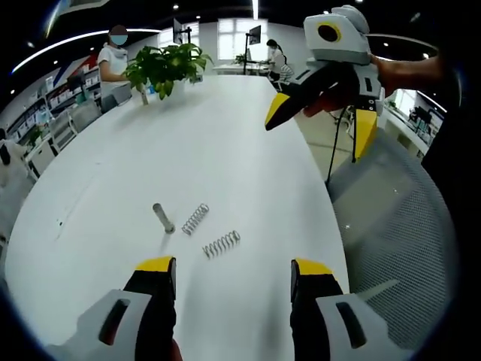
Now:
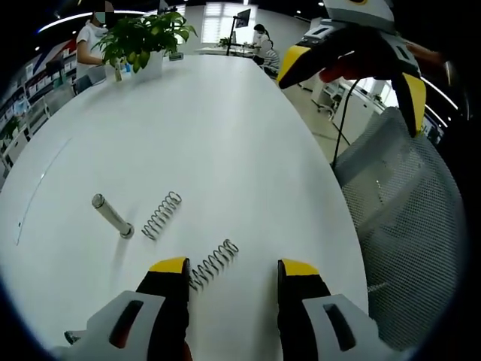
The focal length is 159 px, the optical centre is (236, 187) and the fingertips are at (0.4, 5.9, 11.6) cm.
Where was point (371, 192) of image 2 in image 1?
[365, 201]
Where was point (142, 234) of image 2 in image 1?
[181, 231]
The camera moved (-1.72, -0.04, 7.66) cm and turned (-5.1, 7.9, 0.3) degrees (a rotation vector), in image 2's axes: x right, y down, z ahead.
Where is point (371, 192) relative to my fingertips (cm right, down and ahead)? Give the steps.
Match in image 1: (365, 201)
Lens distortion: too large to triangulate
Estimated depth ≈ 18.3 cm
Right of the camera ≈ 21.2 cm
Down from the camera ≈ 0.8 cm
Offset = (right, down, depth) − fingertips = (21.2, 0.8, 18.3) − (0.4, 5.9, 11.6) = (20.8, -5.1, 6.7) cm
Between the fingers? no
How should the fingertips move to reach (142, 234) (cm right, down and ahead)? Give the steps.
Match in image 1: (181, 231)
Lens distortion: too large to triangulate
Estimated depth ≈ 13.0 cm
Right of the camera ≈ -9.1 cm
Down from the camera ≈ 4.5 cm
Offset = (right, down, depth) − fingertips = (-9.1, 4.5, 13.0) − (0.4, 5.9, 11.6) = (-9.5, -1.4, 1.4) cm
Between the fingers? no
